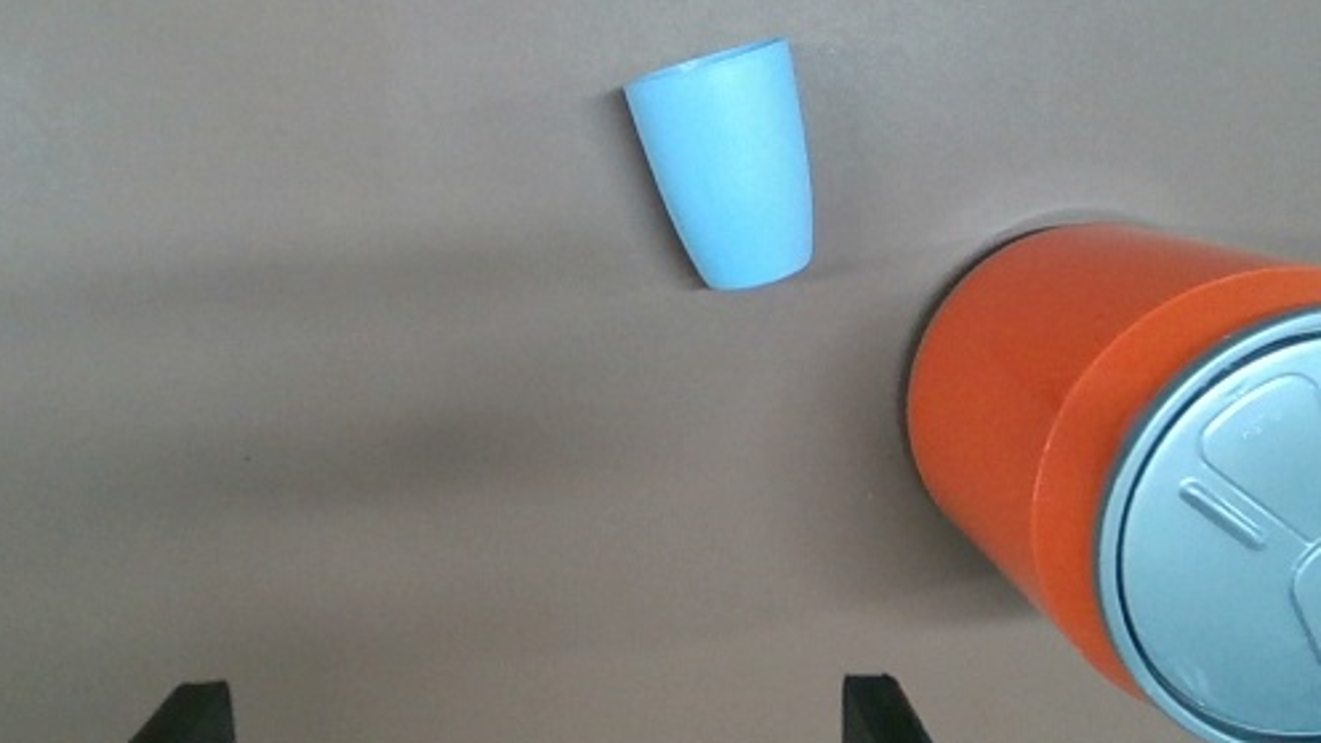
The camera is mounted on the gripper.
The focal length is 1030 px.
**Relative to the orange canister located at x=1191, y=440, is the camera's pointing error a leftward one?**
yes

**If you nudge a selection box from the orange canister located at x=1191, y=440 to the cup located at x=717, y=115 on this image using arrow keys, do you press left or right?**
left

